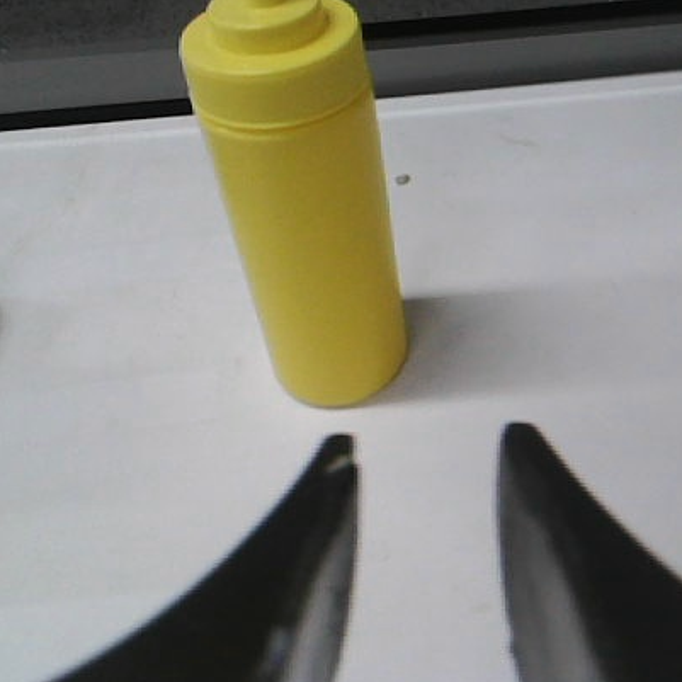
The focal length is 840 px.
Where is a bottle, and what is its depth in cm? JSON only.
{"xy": [274, 65], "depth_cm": 26.0}
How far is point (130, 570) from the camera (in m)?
0.32
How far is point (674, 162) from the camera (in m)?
0.48
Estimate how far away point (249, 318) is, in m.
0.41
